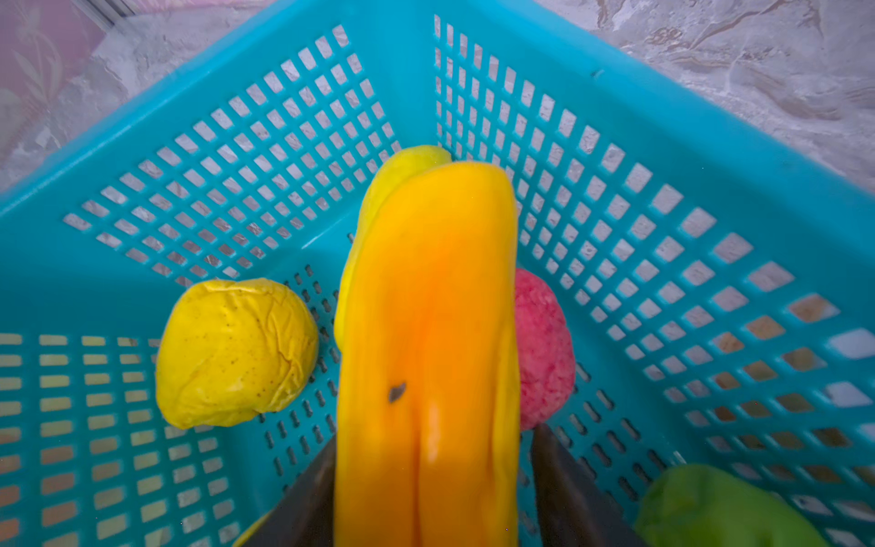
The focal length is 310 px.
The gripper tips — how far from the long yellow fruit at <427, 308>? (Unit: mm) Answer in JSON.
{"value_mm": 44}
